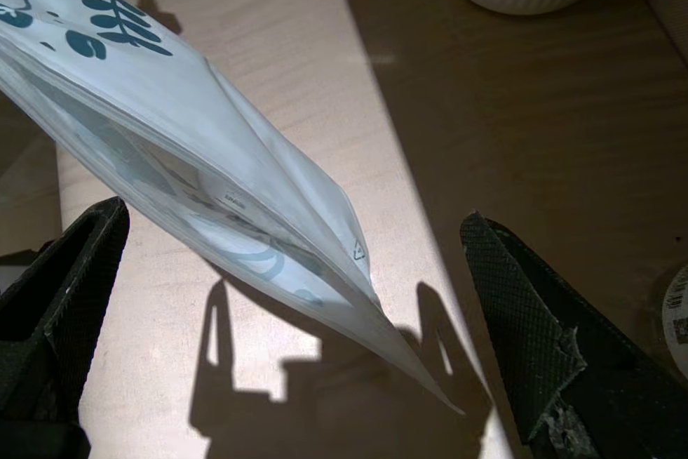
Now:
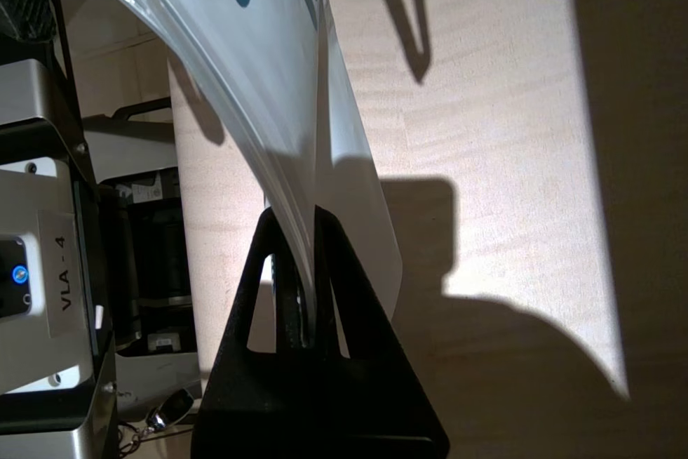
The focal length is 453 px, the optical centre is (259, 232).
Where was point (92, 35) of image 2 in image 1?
[28, 182]
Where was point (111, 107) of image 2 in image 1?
[38, 242]
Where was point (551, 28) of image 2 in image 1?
[363, 97]
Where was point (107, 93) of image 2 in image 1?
[35, 232]
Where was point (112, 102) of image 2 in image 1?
[39, 238]
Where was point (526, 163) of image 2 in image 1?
[363, 201]
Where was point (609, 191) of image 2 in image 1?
[433, 215]
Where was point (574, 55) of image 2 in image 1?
[384, 114]
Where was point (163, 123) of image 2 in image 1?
hidden
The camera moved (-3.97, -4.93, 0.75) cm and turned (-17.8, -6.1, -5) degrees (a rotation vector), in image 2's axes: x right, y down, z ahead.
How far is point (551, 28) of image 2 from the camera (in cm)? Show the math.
In image 1: (363, 97)
Lens distortion: small
Without the rotation = (363, 97) rotated by (17.8, 6.1, 5) degrees = (458, -72)
Disparity in y = -72 - 28 = -100 px
Pixels from centre = -72 - 232 = -304 px
Depth = (focal length · move down - pixels from centre · move ahead) / disparity = (453 · (-4.93) - (-304) · 0.75) / (-100) = (-2233.29 - (-228)) / (-100) = -2005.29 / (-100) = 20.1 cm
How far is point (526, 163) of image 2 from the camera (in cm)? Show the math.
In image 1: (363, 201)
Lens distortion: small
Without the rotation = (363, 201) rotated by (17.8, 6.1, 5) degrees = (434, 61)
Disparity in y = 61 - 163 = -102 px
Pixels from centre = 61 - 232 = -171 px
Depth = (focal length · move down - pixels from centre · move ahead) / disparity = (453 · (-4.93) - (-171) · 0.75) / (-102) = (-2233.29 - (-128.25)) / (-102) = -2105.04 / (-102) = 20.6 cm
